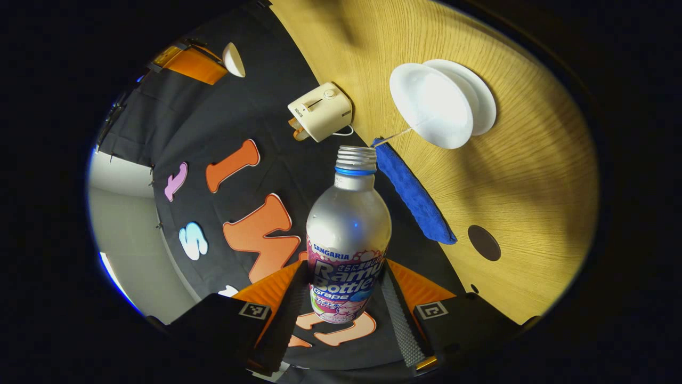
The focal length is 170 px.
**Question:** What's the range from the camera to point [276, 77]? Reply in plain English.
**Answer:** The z-distance from the camera to point [276, 77] is 19.1 inches.

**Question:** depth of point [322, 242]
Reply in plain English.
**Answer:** From where the picture was taken, point [322, 242] is about 4.0 inches away.

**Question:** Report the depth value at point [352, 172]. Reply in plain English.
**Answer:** The distance from the camera to point [352, 172] is 3.9 inches.

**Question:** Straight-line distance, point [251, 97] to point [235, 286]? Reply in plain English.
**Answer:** Taking depth into account, point [251, 97] and point [235, 286] are 34.7 inches apart.

